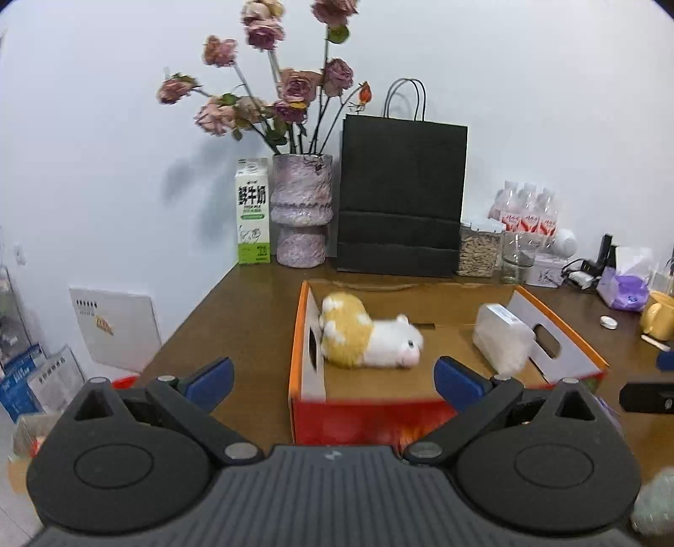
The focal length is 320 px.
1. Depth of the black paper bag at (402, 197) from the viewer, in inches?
24.2in
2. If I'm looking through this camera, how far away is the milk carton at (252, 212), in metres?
0.657m
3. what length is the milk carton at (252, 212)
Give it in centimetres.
23.7cm
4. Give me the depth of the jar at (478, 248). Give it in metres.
0.644m
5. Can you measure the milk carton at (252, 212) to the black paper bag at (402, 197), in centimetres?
31.9cm
